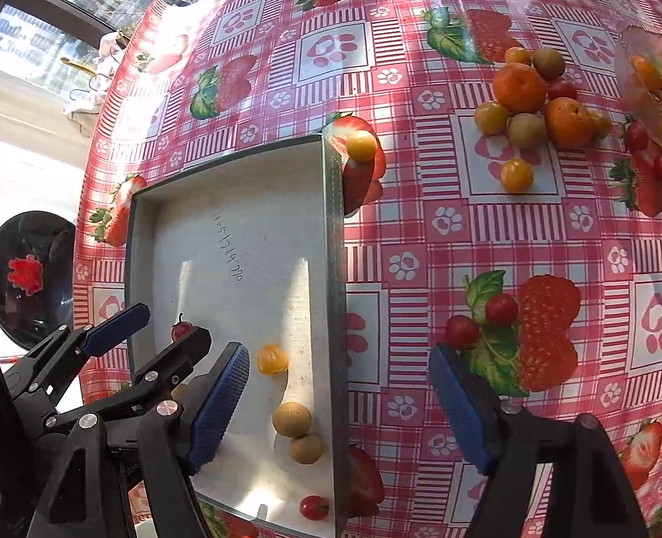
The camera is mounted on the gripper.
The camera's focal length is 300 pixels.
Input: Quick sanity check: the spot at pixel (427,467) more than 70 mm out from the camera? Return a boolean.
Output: true
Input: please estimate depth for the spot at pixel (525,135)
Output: about 146 mm
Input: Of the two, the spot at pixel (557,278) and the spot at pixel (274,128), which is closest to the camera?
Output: the spot at pixel (557,278)
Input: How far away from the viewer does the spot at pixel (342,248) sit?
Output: about 194 mm
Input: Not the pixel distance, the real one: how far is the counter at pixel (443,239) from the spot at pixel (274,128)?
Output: about 166 mm
